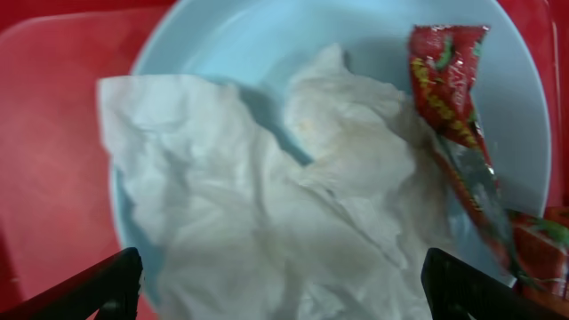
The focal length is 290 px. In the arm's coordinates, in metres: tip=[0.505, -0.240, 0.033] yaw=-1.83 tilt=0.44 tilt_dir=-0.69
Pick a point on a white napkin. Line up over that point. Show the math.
White napkin: at (293, 241)
Going straight down, the gripper lands at: (268, 233)
Gap right in the picture ≈ 0.011 m
Gap up in the picture ≈ -0.004 m
Picture right, in the arm's axes = (cos(yaw), sin(yaw)) = (cos(-1.83), sin(-1.83)) = (-0.256, -0.967)
Picture up, in the arm's axes = (-sin(yaw), cos(yaw)) = (0.967, -0.256)
Move = gap right × picture right + gap up × picture up = 0.011 × (-0.256, -0.967) + (-0.004) × (0.967, -0.256) = (-0.007, -0.010) m
New position = tip + move = (0.505, -0.240) + (-0.007, -0.010) = (0.498, -0.250) m
Distance to move = √((-0.007)² + (-0.010)²) = 0.012 m
Lined up before moving (within 0.02 m)? 0.012 < 0.02, so yes
